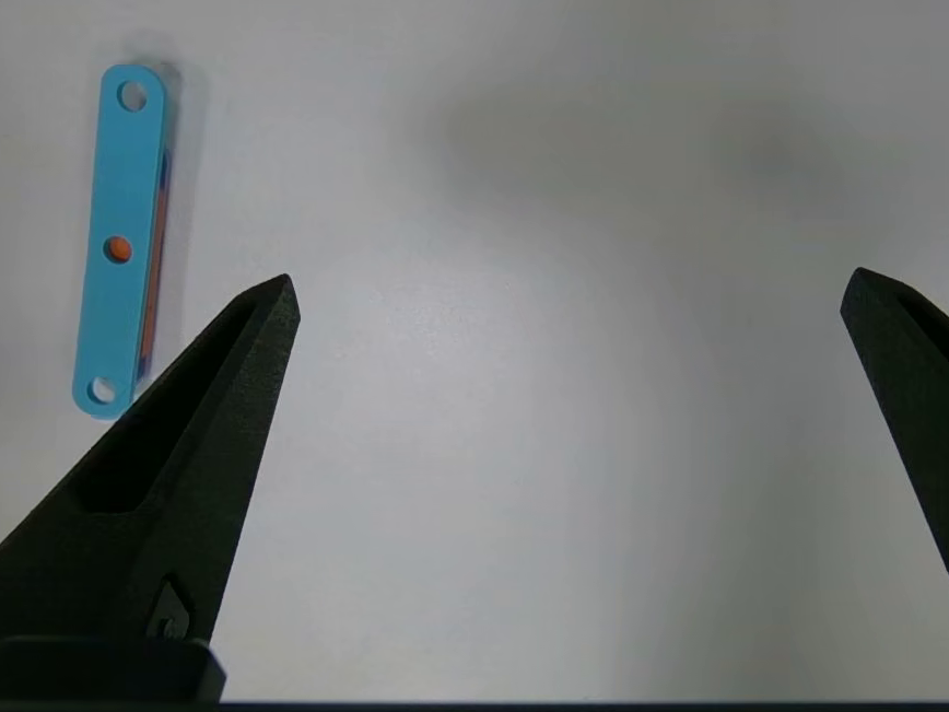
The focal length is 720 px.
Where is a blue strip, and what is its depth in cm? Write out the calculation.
Position in the image: (129, 155)
Opposite edges: (105, 416), (138, 66)
Apparent size = √((138 − 105)² + (416 − 66)²) = 352 px
Actual size ≈ 11.9 cm
Distance from the camera = focal length × actual size / apparent size = 720 × 11.9 / 352 = 24.3 cm
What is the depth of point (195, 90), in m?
0.235
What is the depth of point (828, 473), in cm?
26.9
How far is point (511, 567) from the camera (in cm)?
27.4
